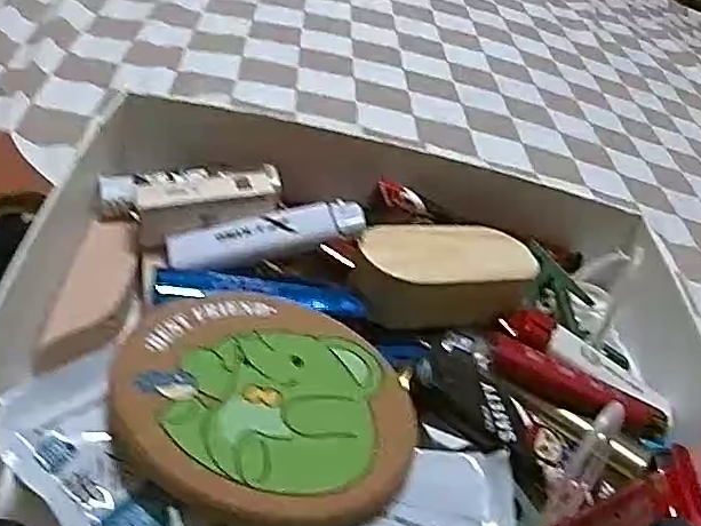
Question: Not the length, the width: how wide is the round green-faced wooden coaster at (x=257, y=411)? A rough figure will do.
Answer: 9 cm

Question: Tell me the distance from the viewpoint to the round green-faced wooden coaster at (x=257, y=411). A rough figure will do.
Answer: 20 cm

